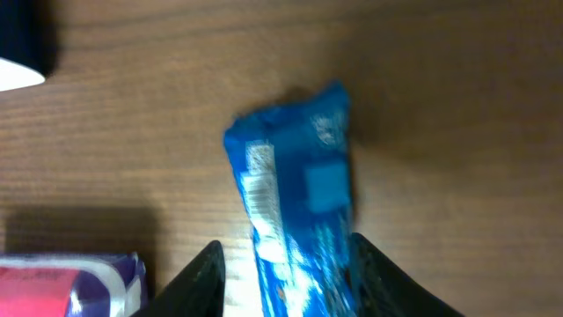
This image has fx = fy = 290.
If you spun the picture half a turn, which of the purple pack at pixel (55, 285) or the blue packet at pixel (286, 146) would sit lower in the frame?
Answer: The blue packet
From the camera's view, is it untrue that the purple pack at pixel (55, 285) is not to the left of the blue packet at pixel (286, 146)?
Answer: Yes
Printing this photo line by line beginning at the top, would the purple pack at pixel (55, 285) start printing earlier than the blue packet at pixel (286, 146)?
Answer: No
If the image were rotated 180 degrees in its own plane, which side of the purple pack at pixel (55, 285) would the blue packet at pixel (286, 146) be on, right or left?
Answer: Left
